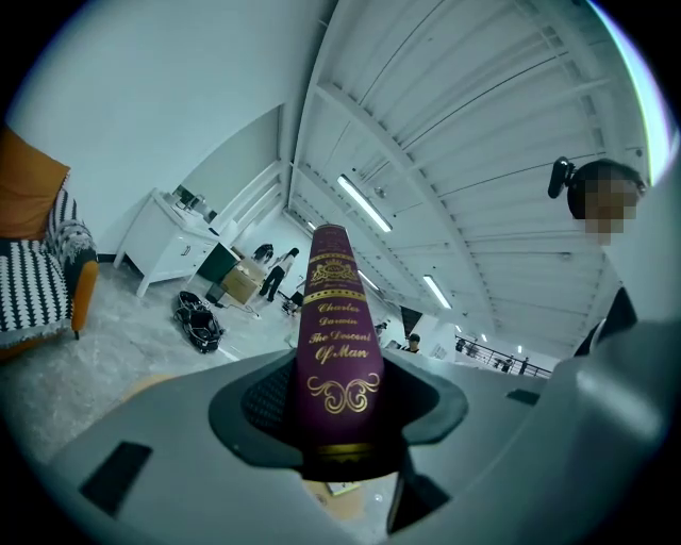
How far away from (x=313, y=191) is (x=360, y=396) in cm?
433.8

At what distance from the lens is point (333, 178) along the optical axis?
2.95 m

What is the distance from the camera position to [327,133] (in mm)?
2037

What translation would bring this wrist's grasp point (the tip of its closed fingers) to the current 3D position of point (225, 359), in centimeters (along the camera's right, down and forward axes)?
(-111.4, 80.5, 115.2)

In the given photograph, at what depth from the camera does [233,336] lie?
5.571 ft

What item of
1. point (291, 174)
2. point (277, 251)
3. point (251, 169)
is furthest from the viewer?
point (277, 251)

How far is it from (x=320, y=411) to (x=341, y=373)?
24mm

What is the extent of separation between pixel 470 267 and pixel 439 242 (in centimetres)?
69.5

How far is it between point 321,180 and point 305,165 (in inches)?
18.98

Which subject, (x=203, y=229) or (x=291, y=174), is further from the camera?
(x=291, y=174)

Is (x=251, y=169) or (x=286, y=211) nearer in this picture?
(x=251, y=169)

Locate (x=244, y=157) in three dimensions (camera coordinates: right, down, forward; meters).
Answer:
(-1.403, -1.709, 1.893)

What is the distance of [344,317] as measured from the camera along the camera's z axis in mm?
101

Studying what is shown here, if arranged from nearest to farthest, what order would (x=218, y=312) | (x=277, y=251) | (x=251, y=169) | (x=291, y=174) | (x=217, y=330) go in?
1. (x=217, y=330)
2. (x=218, y=312)
3. (x=251, y=169)
4. (x=291, y=174)
5. (x=277, y=251)

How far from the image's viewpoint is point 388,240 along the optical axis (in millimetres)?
3583

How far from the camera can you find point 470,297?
2.97 meters

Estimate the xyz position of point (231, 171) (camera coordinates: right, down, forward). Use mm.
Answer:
(-1597, -1490, 1913)

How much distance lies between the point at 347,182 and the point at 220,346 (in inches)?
106.15

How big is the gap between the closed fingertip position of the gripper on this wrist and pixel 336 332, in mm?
24

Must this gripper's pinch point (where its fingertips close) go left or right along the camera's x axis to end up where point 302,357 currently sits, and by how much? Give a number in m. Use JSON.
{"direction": "left", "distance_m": 0.030}

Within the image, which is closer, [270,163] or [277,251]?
[270,163]

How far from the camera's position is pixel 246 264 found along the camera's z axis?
2.79 m

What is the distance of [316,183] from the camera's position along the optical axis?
3.21m

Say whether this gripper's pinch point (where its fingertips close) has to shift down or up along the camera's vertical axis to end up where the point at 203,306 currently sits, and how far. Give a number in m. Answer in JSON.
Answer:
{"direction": "down", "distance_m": 0.323}

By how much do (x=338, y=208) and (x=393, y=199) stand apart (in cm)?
135.1

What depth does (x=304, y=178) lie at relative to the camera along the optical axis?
11.478 feet

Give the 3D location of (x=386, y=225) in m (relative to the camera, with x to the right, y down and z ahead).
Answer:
(0.790, -0.760, 2.516)
